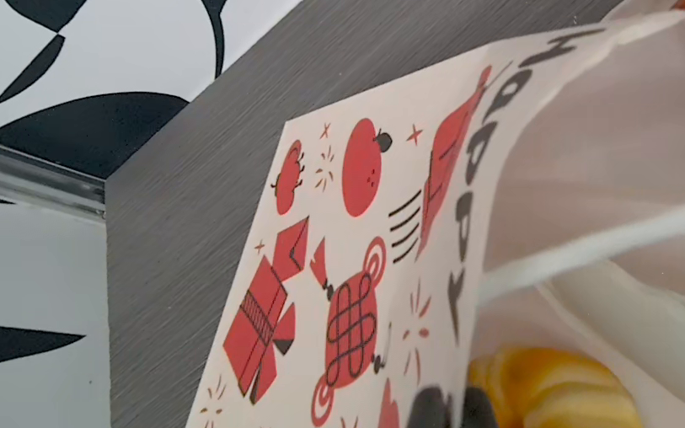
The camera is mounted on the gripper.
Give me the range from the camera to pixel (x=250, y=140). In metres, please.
approx. 0.519 m

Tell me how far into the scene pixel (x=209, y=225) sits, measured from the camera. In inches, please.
approx. 20.6 in

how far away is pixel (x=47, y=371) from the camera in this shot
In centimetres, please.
approx. 59.9 cm

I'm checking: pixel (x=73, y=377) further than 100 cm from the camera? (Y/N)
N

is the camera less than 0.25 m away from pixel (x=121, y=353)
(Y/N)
N

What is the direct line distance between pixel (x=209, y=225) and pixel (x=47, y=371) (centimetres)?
approx. 20.5 cm

